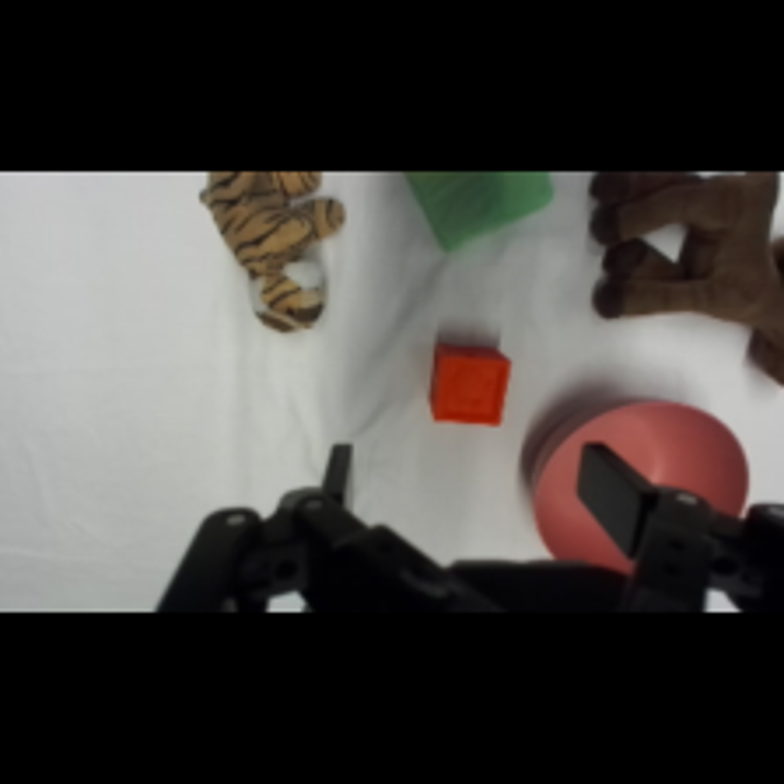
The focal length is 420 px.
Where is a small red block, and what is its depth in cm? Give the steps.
Pixel: (470, 383)
Edge pixels: (431, 377), (507, 388)
Apparent span = sqrt((507 - 431)**2 + (388 - 377)**2) = 77 px
Real span ~ 6.3 cm
Depth = focal length * real span / apparent span = 420 * 6.3 / 77 = 34.4 cm
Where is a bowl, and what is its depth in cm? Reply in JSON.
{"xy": [656, 456], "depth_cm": 40.5}
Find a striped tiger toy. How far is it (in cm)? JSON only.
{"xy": [271, 236], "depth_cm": 29.9}
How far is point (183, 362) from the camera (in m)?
0.393
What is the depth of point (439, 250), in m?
0.361
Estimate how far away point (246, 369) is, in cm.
39.4
